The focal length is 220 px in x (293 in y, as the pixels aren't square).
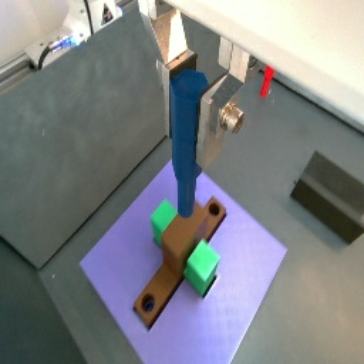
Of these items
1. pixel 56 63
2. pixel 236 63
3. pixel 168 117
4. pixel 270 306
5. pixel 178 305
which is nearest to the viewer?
pixel 236 63

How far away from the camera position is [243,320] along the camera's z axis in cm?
30.2

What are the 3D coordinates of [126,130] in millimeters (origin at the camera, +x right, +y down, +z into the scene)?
(-108, -83, 462)

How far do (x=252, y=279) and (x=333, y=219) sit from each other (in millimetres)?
197

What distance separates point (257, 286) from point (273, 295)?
69mm

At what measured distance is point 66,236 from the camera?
0.41m

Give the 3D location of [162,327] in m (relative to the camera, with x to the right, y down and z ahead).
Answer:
(-0.020, 0.146, 0.300)

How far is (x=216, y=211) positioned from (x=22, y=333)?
0.969ft

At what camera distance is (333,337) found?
33.9cm

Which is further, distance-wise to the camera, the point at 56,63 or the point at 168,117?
the point at 56,63

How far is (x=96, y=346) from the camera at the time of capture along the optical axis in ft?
1.11

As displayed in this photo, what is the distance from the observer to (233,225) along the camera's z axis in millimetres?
365

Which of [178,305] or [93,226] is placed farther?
[93,226]

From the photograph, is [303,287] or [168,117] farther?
[303,287]

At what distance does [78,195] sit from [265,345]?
1.208 ft

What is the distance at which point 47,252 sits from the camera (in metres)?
0.39

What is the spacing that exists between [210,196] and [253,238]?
0.09 m

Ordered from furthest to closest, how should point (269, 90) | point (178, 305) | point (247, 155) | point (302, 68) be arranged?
point (269, 90), point (247, 155), point (178, 305), point (302, 68)

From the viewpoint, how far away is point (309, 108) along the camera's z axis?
0.56 m

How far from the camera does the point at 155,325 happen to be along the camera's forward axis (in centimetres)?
30.1

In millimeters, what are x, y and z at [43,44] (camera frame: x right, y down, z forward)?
(-424, -329, 696)

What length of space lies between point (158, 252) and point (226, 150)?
0.832ft

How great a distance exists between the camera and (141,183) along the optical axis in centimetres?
46.8
